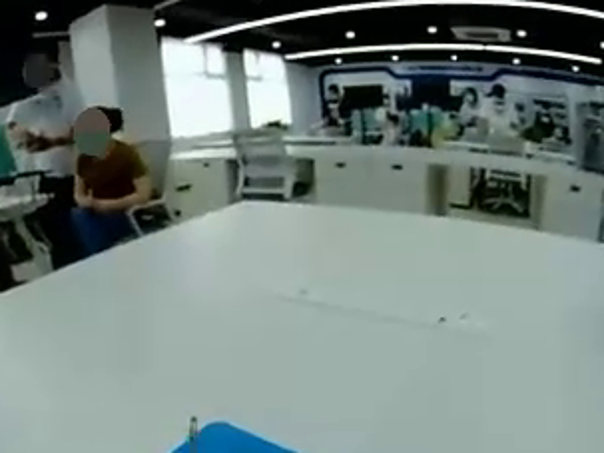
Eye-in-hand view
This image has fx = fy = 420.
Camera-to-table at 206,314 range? ~52.4 cm
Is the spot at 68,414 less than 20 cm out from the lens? no
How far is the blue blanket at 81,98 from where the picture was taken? not visible
